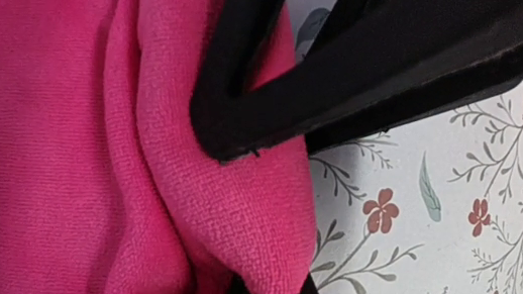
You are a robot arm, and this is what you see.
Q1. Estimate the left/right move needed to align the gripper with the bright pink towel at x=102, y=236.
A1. 5.1 cm left.

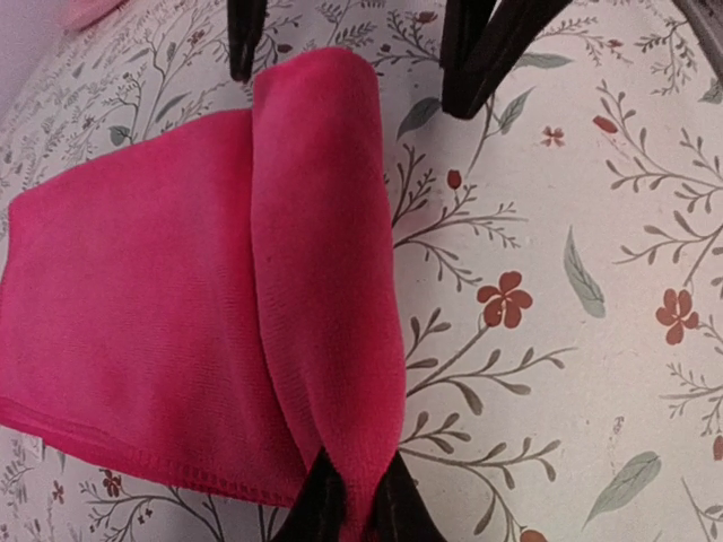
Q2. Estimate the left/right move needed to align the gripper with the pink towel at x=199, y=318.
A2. 5.7 cm left.

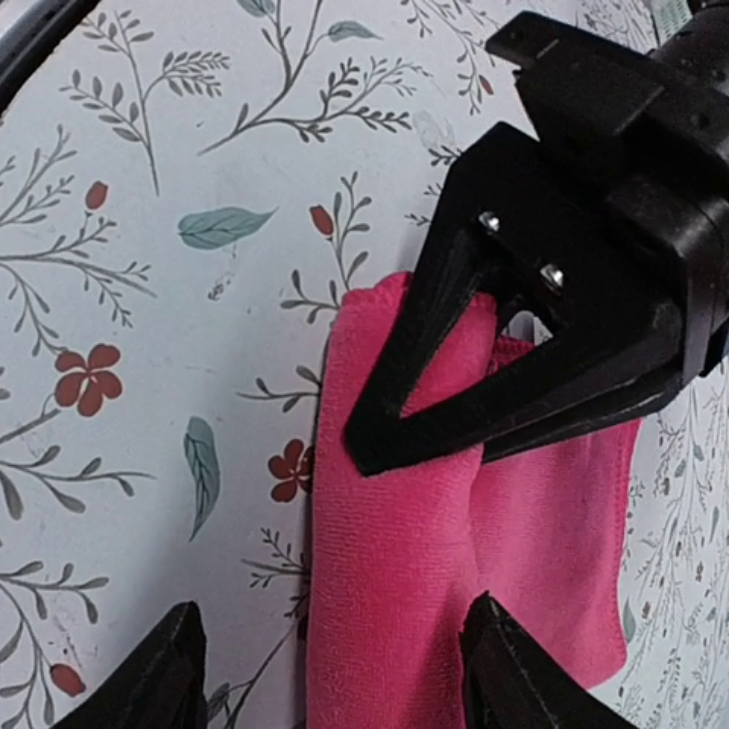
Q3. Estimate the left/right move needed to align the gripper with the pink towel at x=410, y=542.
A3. 1.8 cm right.

